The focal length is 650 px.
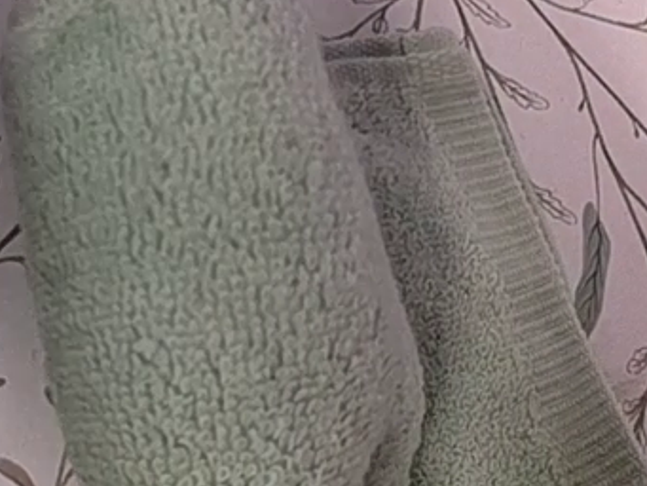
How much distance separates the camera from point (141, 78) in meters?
0.067

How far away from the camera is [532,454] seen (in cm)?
10.4

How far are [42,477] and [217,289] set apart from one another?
0.074 metres

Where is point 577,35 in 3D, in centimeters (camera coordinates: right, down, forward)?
(6.4, -5.0, 14.6)

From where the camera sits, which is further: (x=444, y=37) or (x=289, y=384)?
(x=444, y=37)

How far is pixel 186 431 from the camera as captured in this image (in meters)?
0.065

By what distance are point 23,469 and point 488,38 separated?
0.137 meters

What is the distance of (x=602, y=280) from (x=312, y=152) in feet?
0.296

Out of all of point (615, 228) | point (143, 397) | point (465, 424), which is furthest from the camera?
point (615, 228)

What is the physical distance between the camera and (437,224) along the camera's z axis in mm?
112

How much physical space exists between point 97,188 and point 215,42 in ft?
0.068

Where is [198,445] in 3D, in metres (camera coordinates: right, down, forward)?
(-0.013, 0.021, 0.065)

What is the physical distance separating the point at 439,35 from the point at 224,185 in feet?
0.295

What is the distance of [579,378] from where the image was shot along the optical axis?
0.107 meters

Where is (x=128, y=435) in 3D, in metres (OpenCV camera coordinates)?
(-0.020, 0.021, 0.065)

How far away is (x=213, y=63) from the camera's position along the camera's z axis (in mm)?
68

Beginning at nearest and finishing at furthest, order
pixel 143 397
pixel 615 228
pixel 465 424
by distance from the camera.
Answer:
pixel 143 397 → pixel 465 424 → pixel 615 228

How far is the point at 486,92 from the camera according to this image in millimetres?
139

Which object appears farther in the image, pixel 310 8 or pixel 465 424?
pixel 310 8

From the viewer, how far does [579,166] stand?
0.454 ft

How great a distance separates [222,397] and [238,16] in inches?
1.64

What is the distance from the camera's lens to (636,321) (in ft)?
0.433

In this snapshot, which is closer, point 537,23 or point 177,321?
point 177,321
